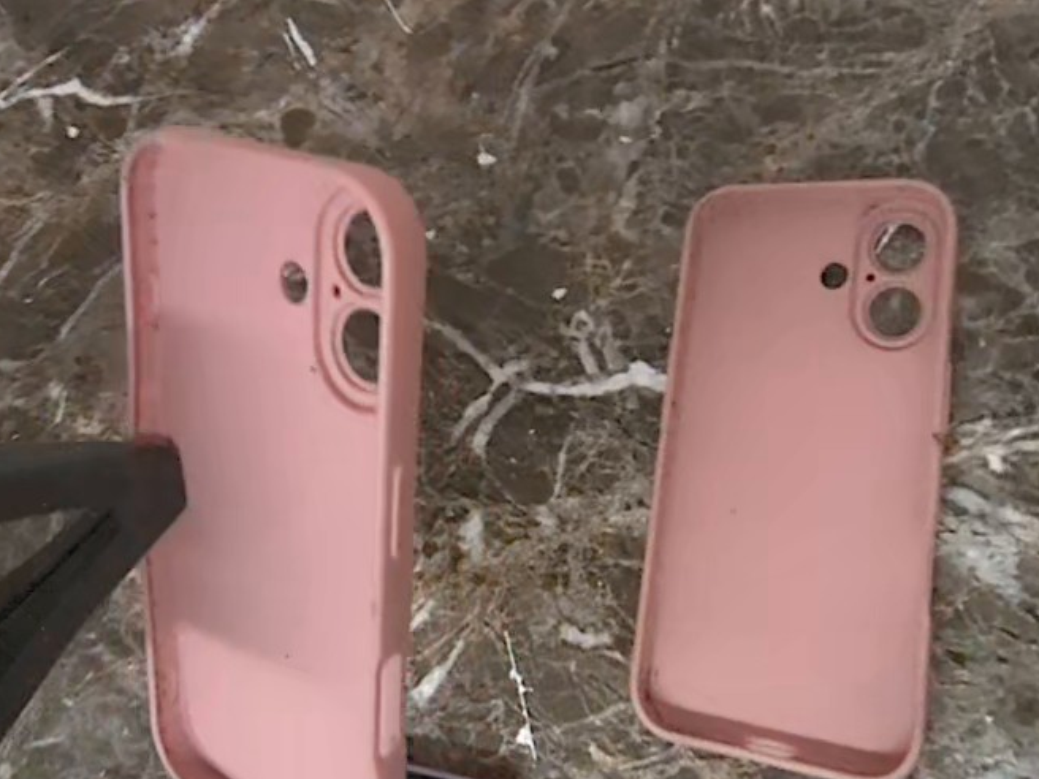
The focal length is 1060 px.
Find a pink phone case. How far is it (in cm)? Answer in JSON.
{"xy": [806, 409], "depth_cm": 29.6}
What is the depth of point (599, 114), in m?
0.353
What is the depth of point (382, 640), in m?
0.210
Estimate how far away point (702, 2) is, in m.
0.347
